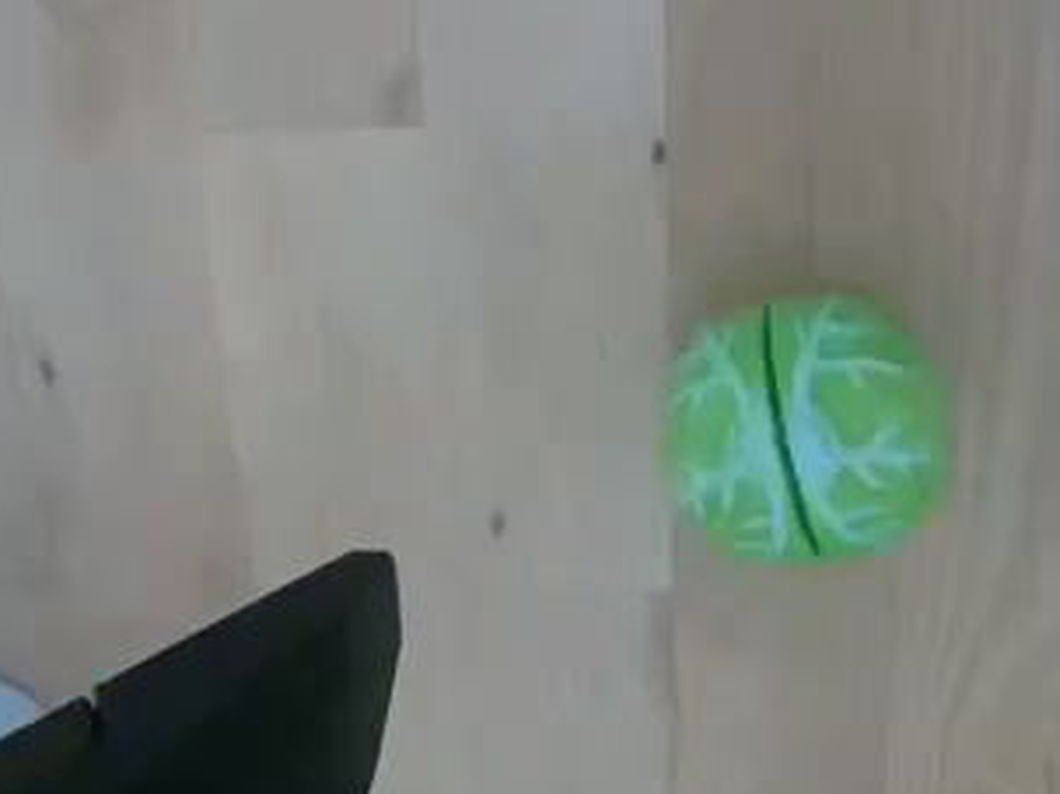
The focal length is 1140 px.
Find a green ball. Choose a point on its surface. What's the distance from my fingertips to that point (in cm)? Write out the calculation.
Where the fingertips would meet: pixel (764, 612), depth ≈ 11.0 cm
Green ball: pixel (802, 390), depth ≈ 18.9 cm
Forward = object depth - fingertip depth = 18.9 - 11.0 = 7.9 cm
Right of the fingertips ≈ 1.4 cm
Down from the fingertips ≈ -2.3 cm
Straight-line distance = √(forward² + right² + down²) = √(7.9² + 1.4² + (-2.3)²) = 8.3 cm
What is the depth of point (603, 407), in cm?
22.7
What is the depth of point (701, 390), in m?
0.20
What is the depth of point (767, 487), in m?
0.19
